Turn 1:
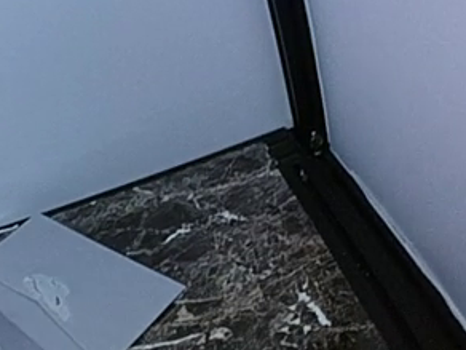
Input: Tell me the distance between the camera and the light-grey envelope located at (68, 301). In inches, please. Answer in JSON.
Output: {"estimate_in": 17.6}
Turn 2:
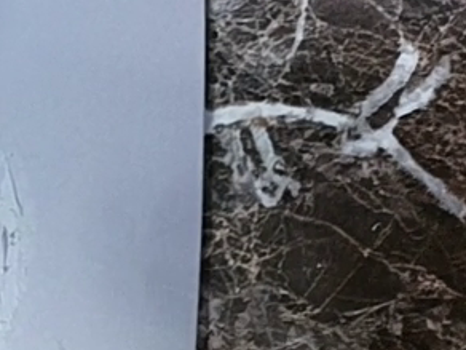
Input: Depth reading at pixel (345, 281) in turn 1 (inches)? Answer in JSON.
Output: {"estimate_in": 16.2}
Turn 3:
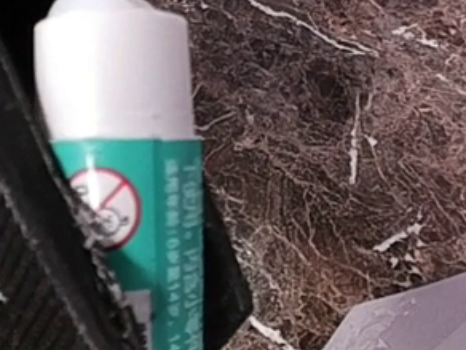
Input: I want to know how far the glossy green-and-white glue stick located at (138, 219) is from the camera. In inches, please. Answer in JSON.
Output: {"estimate_in": 2.7}
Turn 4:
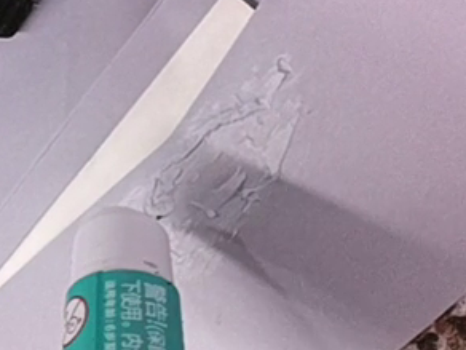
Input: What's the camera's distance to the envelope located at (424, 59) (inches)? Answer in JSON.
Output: {"estimate_in": 5.0}
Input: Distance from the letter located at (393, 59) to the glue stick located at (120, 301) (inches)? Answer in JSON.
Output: {"estimate_in": 3.3}
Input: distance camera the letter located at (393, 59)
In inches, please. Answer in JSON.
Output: {"estimate_in": 5.0}
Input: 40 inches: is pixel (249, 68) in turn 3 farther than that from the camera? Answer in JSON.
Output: {"estimate": false}
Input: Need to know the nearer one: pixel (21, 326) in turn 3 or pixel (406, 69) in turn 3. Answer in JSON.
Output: {"estimate": "pixel (21, 326) in turn 3"}
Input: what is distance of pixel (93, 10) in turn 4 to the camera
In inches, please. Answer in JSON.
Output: {"estimate_in": 5.4}
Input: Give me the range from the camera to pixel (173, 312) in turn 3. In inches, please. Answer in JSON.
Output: {"estimate_in": 2.8}
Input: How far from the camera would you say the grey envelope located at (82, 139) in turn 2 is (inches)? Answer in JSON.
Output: {"estimate_in": 6.0}
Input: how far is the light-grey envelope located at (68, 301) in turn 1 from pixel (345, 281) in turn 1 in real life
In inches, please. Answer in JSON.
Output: {"estimate_in": 9.1}
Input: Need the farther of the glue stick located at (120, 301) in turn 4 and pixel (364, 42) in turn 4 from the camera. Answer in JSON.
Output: {"estimate": "pixel (364, 42) in turn 4"}
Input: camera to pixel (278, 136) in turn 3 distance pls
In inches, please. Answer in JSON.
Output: {"estimate_in": 16.8}
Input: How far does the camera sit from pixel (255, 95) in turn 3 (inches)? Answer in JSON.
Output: {"estimate_in": 17.8}
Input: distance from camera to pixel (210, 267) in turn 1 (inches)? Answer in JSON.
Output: {"estimate_in": 17.9}
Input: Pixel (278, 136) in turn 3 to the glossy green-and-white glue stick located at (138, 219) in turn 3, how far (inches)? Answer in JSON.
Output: {"estimate_in": 14.3}
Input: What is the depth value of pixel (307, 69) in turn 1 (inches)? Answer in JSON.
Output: {"estimate_in": 22.2}
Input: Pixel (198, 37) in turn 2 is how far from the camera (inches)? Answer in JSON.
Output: {"estimate_in": 5.7}
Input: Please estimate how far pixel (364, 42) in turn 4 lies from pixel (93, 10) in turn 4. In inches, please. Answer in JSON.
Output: {"estimate_in": 2.8}
